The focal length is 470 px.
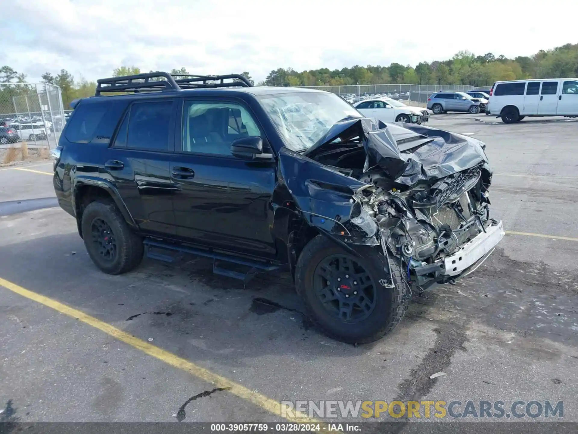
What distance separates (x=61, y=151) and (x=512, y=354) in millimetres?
5288

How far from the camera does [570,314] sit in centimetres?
399

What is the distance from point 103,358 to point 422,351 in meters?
2.49

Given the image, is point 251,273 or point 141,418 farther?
point 251,273

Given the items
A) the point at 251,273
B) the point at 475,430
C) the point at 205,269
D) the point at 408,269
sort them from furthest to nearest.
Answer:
the point at 205,269, the point at 251,273, the point at 408,269, the point at 475,430

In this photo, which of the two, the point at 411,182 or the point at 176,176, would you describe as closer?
the point at 411,182

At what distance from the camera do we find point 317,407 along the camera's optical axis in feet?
9.99

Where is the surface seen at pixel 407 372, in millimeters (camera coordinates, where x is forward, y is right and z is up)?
(3336, 833, -1092)

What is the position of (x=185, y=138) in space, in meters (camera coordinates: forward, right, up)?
(4.62, -1.01, 0.77)

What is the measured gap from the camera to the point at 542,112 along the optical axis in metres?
22.2

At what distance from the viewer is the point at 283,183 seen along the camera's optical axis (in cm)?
367

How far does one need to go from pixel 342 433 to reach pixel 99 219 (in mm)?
3874

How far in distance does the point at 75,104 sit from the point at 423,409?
5.29 metres

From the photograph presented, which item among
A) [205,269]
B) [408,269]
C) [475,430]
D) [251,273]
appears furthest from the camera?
[205,269]

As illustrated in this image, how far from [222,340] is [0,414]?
5.25ft

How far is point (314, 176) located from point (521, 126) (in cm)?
2089

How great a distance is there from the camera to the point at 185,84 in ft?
19.8

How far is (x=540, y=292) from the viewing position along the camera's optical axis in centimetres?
444

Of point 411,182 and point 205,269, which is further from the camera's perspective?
point 205,269

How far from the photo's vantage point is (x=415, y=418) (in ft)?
9.44

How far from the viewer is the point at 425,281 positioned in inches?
139

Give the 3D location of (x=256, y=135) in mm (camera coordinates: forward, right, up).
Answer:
(4129, -280, 710)

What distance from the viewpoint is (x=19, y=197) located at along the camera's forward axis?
1034 cm
